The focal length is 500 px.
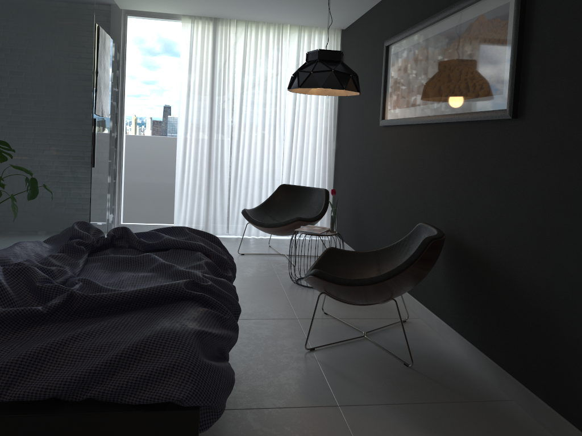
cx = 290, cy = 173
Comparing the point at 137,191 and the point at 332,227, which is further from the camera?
the point at 137,191

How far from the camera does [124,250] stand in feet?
8.65

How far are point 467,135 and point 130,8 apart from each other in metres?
3.97

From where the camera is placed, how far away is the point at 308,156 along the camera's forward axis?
5.93 metres

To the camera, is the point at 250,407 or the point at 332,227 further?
the point at 332,227

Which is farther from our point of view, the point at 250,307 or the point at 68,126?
the point at 68,126

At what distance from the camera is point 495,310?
2.57 meters

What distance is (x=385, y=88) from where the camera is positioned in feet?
14.1

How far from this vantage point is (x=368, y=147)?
4758mm

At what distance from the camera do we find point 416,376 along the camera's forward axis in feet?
8.44

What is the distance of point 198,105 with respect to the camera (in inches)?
223

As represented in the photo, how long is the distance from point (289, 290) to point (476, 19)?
2.33m

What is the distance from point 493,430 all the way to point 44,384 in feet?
5.78

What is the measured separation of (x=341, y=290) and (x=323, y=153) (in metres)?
3.37

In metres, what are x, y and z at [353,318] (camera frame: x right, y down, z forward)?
(0.42, 0.97, 3.37)

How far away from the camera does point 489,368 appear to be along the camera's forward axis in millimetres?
2578

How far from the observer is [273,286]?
13.1 feet

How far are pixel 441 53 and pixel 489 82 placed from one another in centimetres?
66

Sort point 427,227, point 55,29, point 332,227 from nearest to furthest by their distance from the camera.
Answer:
point 427,227, point 332,227, point 55,29

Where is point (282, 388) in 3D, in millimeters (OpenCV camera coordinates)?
(-39, 1017, 2375)

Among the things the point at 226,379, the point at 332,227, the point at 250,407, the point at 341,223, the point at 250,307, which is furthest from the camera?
the point at 341,223

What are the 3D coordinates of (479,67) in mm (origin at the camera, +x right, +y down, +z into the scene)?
(1055, -591, 2810)

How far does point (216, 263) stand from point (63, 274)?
2.34 ft
